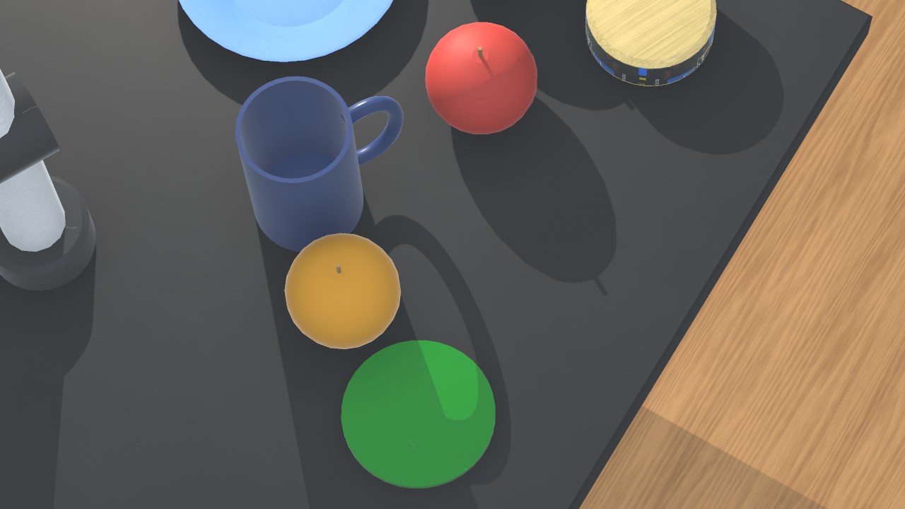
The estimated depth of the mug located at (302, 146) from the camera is 1.74m.
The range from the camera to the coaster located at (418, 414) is 1.68m.
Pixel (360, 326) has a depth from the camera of 1.66m.
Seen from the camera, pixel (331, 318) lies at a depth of 1.65m.
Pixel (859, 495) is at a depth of 2.33m.
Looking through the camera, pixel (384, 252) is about 1.68m away.
